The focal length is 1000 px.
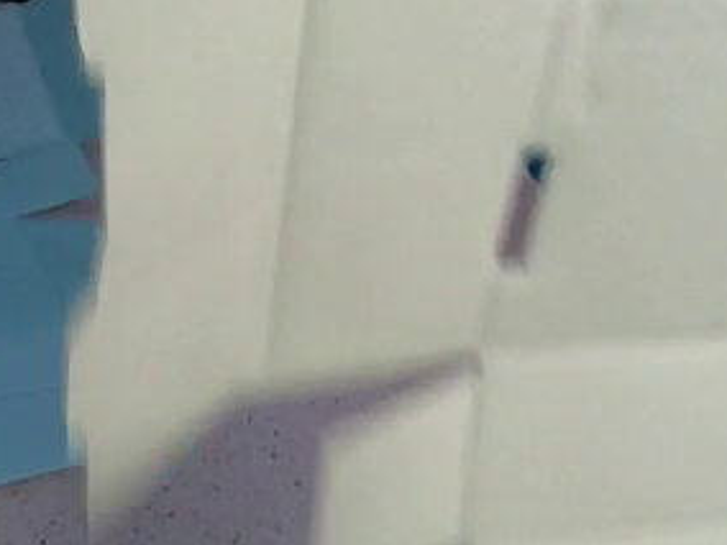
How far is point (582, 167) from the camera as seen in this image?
0.533ft

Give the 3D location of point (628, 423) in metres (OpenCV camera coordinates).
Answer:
(0.048, 0.028, 0.191)

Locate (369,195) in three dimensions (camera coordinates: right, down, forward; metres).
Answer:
(0.000, -0.011, 0.145)

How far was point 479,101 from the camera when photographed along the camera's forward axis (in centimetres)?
14.8

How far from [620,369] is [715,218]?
1.18 inches

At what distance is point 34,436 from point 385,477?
292 millimetres

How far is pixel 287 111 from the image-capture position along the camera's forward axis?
129 millimetres

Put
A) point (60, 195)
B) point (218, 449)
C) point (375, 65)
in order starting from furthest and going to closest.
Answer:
point (60, 195)
point (218, 449)
point (375, 65)

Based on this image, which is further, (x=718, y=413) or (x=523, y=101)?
(x=718, y=413)

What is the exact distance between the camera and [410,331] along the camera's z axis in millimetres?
162

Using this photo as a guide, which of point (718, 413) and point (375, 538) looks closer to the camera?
point (375, 538)

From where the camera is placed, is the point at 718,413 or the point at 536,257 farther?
the point at 718,413

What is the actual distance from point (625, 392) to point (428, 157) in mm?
68

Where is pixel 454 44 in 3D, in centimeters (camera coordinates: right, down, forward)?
(1.1, -3.0, 14.1)

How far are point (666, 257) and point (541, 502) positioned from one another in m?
0.050

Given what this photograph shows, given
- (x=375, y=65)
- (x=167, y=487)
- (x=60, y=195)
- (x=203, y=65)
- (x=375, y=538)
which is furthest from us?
(x=60, y=195)

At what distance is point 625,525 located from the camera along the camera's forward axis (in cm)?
20.1

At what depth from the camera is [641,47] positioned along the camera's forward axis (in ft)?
0.514

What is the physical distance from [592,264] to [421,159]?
42mm

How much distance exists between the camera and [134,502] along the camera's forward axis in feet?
1.401

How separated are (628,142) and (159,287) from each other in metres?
0.081

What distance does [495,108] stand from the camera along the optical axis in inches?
5.90

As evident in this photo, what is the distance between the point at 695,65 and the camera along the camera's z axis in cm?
16.2
